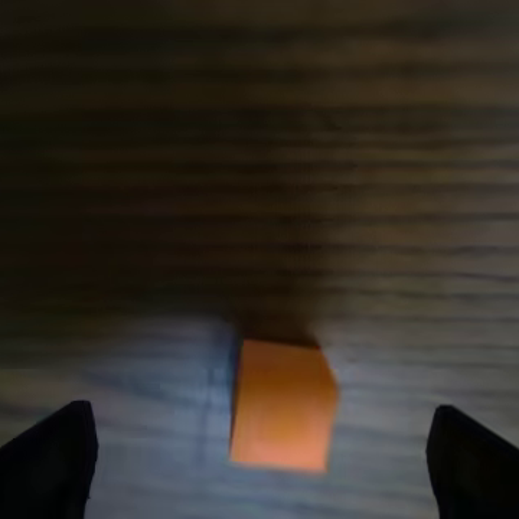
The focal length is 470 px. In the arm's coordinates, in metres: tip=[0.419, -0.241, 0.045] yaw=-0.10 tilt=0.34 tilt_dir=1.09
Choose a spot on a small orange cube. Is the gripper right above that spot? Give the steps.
Small orange cube: at (284, 384)
Where the gripper would land: (250, 378)
Offset right in the picture ~ 0.009 m
Offset up in the picture ~ -0.001 m
Picture right, in the arm's axes = (cos(yaw), sin(yaw)) = (cos(-0.10), sin(-0.10)) = (0.995, -0.100)
Picture up, in the arm's axes = (-sin(yaw), cos(yaw)) = (0.100, 0.995)
Move = offset right * picture right + offset up * picture up = 0.009 * (0.995, -0.100) + (-0.001) * (0.100, 0.995) = (0.009, -0.002) m
Goal = tip + move = (0.419, -0.241) + (0.009, -0.002) = (0.428, -0.243) m
Distance to move = sqrt(0.009**2 + (-0.002)**2) = 0.009 m
Lined up (within 0.02 m)? 0.009 < 0.02, so yes
